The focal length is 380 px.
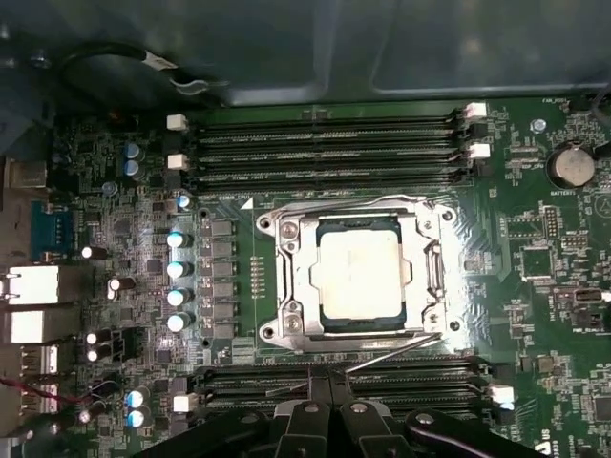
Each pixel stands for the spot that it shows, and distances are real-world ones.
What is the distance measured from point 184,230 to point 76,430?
4.49 inches

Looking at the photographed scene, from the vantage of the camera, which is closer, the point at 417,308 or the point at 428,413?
the point at 428,413

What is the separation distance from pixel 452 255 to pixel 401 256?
0.029 meters

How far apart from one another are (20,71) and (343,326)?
17.5cm

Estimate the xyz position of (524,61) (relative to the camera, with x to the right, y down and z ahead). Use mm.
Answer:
(99, -78, 169)

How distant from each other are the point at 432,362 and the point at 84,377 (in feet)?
0.577

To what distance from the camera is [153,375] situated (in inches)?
7.48

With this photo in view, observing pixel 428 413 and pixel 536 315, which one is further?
pixel 536 315

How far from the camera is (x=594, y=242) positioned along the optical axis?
19.4 centimetres

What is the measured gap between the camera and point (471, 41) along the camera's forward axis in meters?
0.153

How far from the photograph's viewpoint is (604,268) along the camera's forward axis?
19.3 centimetres

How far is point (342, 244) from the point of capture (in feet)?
0.613

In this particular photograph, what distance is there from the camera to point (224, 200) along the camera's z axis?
7.76 inches

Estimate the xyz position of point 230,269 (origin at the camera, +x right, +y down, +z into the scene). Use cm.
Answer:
(-3.7, 1.8, 18.7)

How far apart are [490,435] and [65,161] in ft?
0.722

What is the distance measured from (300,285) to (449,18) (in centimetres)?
12.9

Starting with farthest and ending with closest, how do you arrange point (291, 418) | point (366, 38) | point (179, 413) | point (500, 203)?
point (500, 203)
point (179, 413)
point (366, 38)
point (291, 418)

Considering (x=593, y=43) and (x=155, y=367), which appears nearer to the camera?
(x=593, y=43)

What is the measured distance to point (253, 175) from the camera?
0.198 metres

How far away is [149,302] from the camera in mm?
193

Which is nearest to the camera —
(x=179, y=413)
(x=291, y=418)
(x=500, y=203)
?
(x=291, y=418)

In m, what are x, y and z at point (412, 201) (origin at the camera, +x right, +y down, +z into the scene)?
(0.055, -0.016, 0.193)

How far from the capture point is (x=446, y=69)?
6.87 inches
